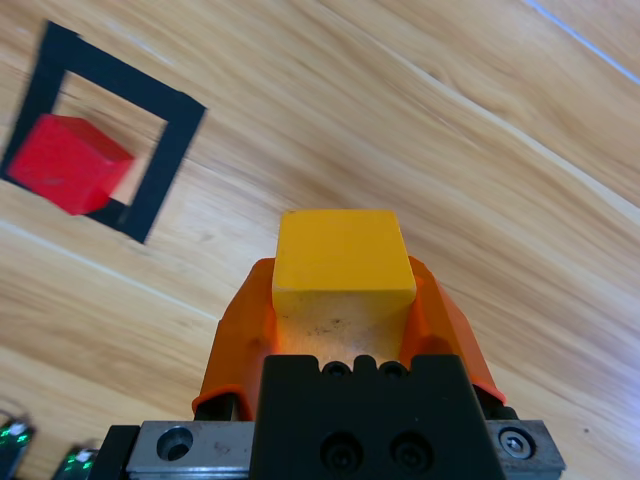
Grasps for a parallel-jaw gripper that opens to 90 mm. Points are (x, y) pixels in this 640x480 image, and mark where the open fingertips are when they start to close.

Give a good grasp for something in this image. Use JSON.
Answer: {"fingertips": [[24, 109], [143, 216]]}

